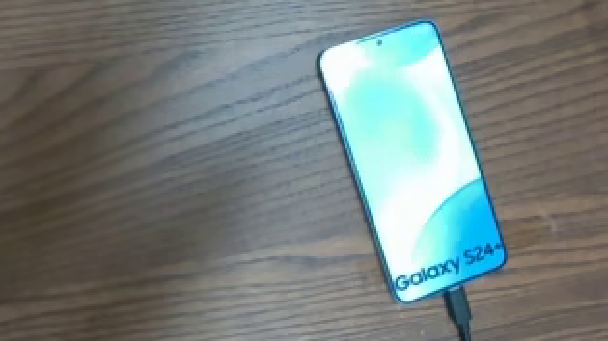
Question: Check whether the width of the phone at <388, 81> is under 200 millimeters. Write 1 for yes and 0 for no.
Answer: 1

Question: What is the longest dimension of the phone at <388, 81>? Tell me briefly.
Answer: 156 millimeters, roughly.

